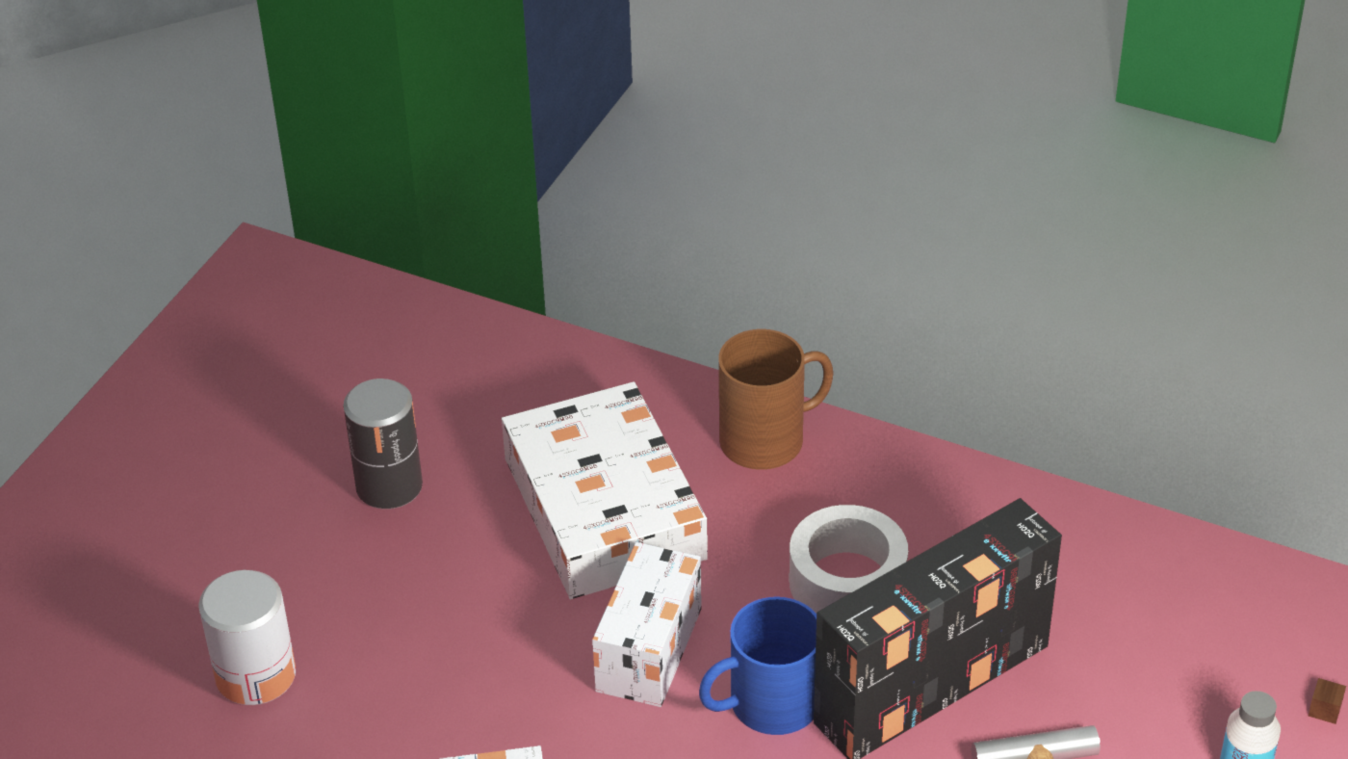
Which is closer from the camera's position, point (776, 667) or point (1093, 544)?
point (776, 667)

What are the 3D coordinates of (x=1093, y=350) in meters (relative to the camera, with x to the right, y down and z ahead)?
(0.641, -0.045, 3.906)

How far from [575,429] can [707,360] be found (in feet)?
4.627

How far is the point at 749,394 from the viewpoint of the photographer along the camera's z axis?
247.4 cm

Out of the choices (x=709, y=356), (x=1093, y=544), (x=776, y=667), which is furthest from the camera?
(x=709, y=356)

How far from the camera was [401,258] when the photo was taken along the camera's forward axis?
11.291 ft

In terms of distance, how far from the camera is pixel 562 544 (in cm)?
239.5

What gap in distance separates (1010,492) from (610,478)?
0.396 m

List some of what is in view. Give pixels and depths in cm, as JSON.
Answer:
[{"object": "can", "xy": [247, 637], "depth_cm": 226.9}, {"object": "box", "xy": [647, 624], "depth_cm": 230.1}]

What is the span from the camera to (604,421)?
2.512 meters

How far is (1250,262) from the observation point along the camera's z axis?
4045 millimetres

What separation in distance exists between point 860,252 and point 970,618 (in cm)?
187.4

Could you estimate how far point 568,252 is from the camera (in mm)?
4094

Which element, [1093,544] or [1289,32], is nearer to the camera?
[1093,544]

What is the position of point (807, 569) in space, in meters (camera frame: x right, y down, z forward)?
(0.124, 0.177, 2.381)

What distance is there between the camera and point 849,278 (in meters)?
4.036

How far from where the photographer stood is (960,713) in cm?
231.6

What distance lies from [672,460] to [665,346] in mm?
1466
